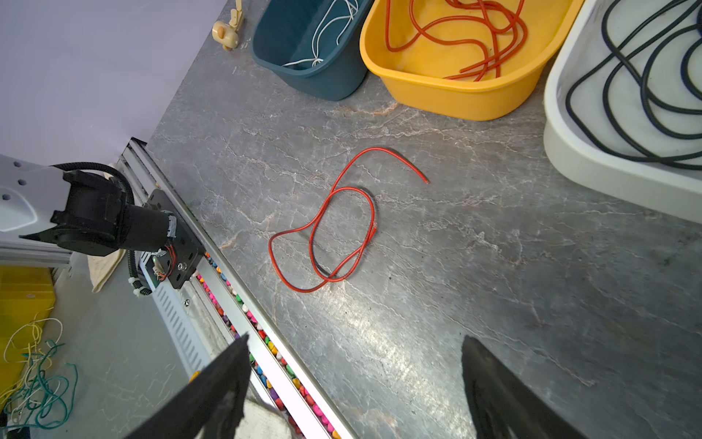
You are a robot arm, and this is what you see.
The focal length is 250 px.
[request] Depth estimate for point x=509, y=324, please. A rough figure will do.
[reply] 7 in
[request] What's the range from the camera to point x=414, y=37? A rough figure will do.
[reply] 11 in
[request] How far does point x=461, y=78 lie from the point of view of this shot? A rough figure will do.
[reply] 10 in
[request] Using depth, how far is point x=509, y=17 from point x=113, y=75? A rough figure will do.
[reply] 27 in
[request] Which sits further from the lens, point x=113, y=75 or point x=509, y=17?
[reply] Point x=113, y=75
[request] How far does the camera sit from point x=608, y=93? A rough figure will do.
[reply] 8 in
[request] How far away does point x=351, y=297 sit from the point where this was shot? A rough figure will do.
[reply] 10 in
